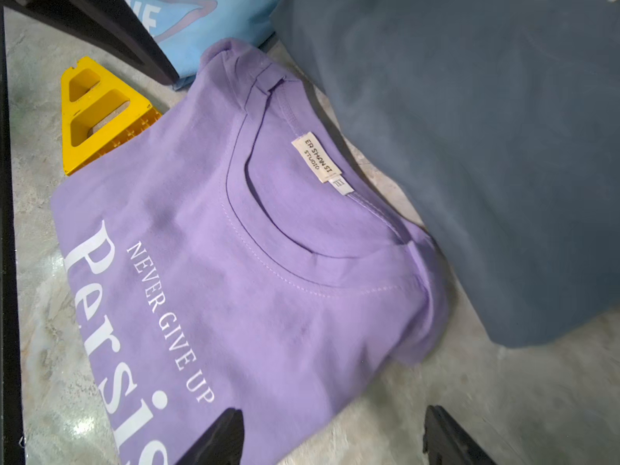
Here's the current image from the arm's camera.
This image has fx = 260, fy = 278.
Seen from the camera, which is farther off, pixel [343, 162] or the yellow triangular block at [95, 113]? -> the yellow triangular block at [95, 113]
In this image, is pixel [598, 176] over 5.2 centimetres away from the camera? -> yep
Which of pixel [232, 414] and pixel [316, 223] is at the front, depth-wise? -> pixel [232, 414]
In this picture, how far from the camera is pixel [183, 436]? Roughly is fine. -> 17 centimetres
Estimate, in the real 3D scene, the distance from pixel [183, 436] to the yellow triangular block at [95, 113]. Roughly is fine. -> 27 centimetres
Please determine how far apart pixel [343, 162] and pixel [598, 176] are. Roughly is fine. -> 14 centimetres
